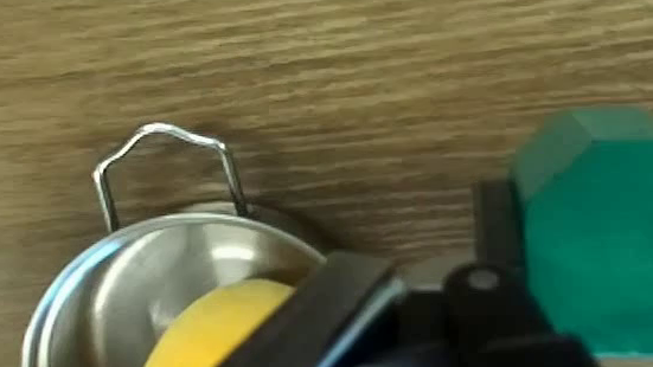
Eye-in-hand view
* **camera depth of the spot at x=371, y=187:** 26 centimetres
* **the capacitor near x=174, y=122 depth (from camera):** Not in this picture
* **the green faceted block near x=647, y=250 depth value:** 14 centimetres
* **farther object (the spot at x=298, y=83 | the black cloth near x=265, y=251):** Can't see any black cloth
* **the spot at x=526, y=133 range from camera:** 25 centimetres
